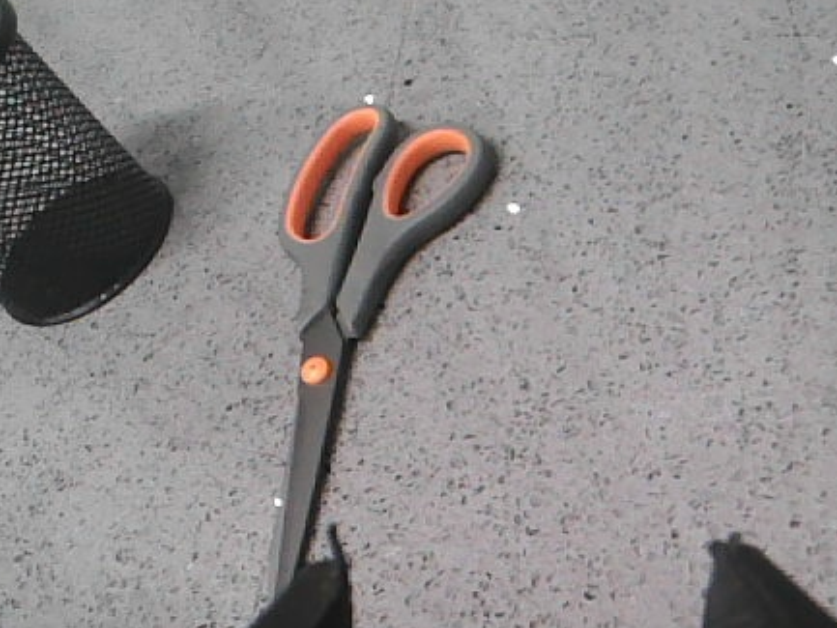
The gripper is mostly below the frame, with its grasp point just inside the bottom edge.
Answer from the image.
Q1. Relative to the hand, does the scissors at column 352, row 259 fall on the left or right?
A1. That's left.

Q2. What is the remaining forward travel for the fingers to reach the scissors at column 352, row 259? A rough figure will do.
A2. 23 centimeters or so.

